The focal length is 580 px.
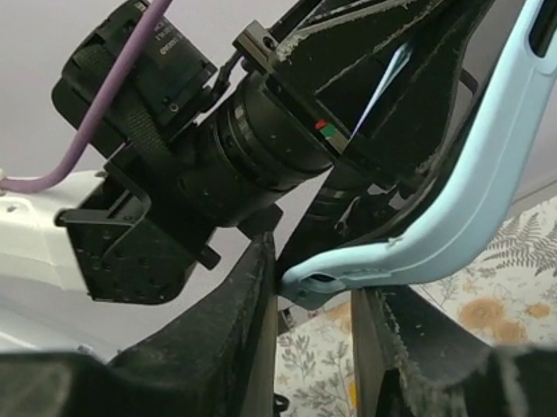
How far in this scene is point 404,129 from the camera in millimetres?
195

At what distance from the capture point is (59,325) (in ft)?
1.493

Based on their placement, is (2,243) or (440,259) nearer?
(440,259)

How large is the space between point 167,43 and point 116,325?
0.565 meters

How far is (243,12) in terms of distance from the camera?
0.643m

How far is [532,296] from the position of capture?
0.572m

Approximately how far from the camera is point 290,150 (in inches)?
9.91

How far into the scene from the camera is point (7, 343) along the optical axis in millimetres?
415

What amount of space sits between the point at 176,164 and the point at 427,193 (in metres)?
0.199

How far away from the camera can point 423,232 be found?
0.305ft

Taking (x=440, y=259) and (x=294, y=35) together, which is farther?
(x=294, y=35)

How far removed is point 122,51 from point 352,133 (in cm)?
11.5

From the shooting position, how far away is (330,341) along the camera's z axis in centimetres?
64.2

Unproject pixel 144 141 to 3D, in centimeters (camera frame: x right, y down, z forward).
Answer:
(-6.3, -3.2, 27.9)

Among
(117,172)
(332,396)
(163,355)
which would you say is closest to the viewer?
(163,355)

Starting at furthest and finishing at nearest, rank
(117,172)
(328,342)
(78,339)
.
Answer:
(328,342)
(78,339)
(117,172)

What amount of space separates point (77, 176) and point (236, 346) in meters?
0.299

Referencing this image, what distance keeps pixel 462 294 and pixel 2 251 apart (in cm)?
45.2

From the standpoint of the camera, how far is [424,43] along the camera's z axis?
17.7cm

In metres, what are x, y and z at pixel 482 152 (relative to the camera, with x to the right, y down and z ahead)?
(0.033, -0.009, 0.093)

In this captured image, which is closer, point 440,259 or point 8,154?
point 440,259

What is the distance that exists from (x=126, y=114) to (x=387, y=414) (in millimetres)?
235

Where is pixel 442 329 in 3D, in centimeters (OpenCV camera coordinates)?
(2.5, 1.8, 8.7)
